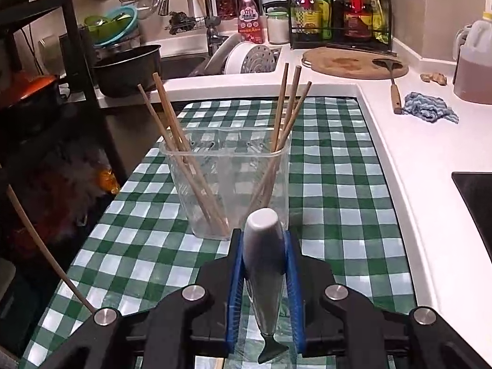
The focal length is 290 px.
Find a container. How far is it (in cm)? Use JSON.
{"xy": [233, 158], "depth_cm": 31.4}
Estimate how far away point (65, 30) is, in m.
0.978
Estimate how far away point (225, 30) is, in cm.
119.5
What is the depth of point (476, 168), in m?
0.397
